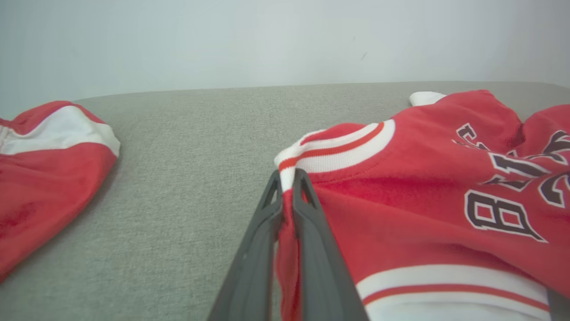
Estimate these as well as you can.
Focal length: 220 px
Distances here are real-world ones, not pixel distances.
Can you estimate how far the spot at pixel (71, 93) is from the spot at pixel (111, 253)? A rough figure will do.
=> about 51 centimeters
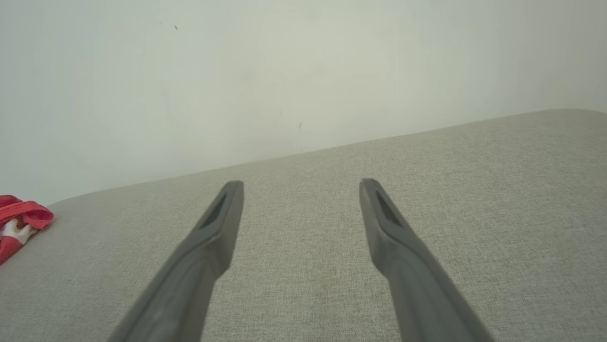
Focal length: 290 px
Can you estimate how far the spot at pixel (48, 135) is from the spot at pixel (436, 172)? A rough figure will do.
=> about 90 centimeters
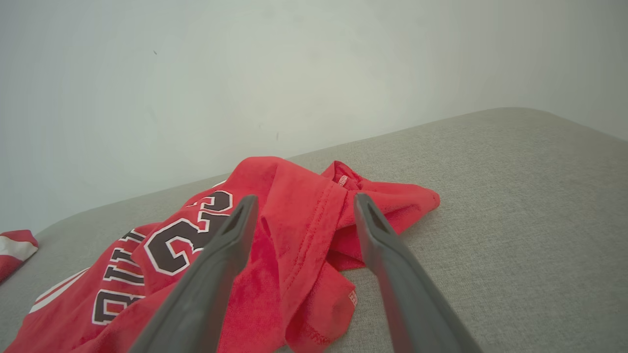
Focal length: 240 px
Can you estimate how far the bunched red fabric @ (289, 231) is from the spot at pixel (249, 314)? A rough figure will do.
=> about 7 centimeters
